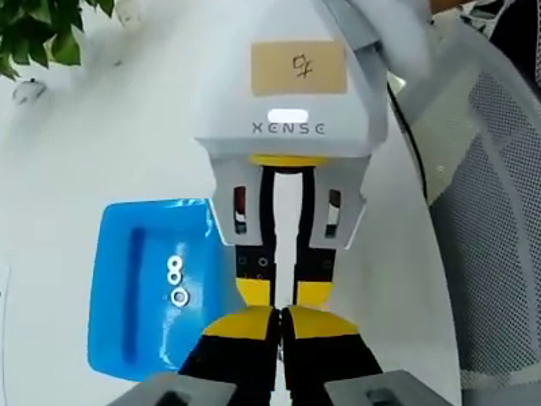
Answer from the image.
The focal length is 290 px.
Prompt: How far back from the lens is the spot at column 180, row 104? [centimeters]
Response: Depth: 39.4 centimeters.

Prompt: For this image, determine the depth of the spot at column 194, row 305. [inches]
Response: 10.2 inches from the camera.

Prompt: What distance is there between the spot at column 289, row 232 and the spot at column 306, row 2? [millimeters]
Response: roughly 240 millimeters

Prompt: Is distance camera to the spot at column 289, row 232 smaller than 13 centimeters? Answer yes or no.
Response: no

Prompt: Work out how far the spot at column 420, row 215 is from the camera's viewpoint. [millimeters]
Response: Maybe 285 millimeters.

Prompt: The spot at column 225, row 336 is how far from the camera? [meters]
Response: Looks like 0.085 meters.

